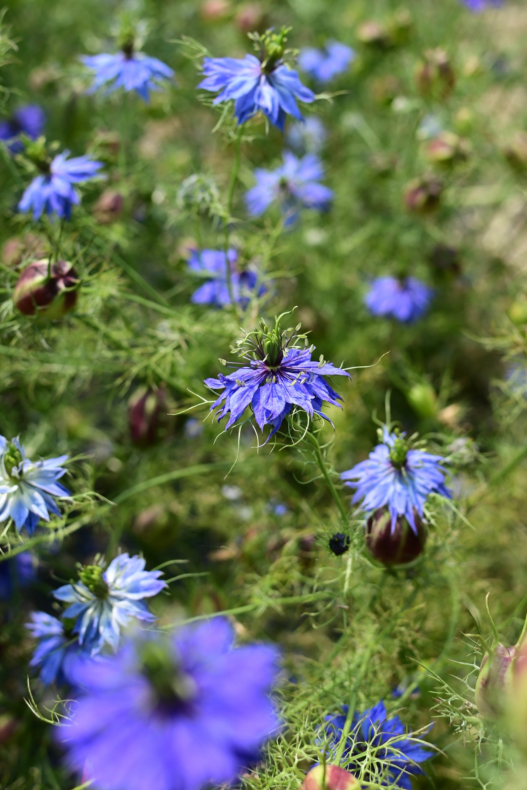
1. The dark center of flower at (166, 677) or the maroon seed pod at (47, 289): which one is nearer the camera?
the dark center of flower
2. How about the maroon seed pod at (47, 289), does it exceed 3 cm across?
no
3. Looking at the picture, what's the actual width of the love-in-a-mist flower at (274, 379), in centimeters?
3.6 cm
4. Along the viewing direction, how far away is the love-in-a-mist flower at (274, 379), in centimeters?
27.1 cm
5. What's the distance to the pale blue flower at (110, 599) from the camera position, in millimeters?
295 mm
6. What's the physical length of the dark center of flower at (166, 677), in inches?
0.6 in
